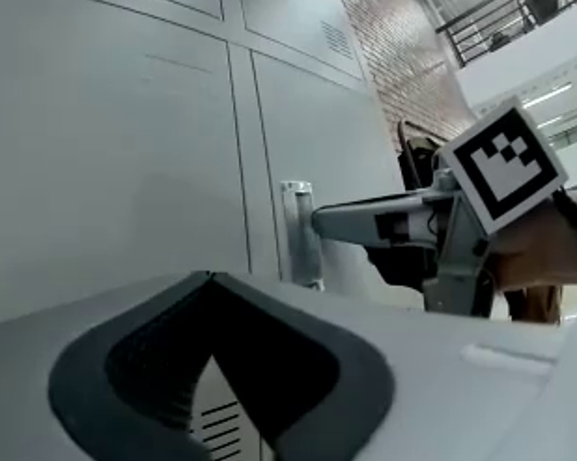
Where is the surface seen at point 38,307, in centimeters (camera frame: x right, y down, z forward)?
(-12.9, 5.4, 12.2)

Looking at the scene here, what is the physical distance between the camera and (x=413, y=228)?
22.6 cm

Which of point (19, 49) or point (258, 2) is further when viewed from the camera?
point (258, 2)

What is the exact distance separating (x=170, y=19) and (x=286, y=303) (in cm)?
25.3

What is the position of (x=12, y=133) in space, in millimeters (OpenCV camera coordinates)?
(-160, -45, 107)

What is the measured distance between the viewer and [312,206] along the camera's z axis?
0.293 metres

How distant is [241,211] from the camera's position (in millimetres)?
229

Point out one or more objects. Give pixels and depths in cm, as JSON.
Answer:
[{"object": "handle", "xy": [297, 239], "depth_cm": 27.2}]

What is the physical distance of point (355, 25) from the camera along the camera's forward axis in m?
1.550

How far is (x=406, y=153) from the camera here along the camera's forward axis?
40.13 inches

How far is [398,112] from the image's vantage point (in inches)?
65.84

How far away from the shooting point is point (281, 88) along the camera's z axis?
285mm

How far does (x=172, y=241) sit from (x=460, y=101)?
14.542ft

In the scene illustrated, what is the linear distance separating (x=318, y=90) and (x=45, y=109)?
310mm

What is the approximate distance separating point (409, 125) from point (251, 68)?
1.096m

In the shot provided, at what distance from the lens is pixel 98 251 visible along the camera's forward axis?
0.148m

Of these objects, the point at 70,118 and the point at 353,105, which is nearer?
the point at 70,118
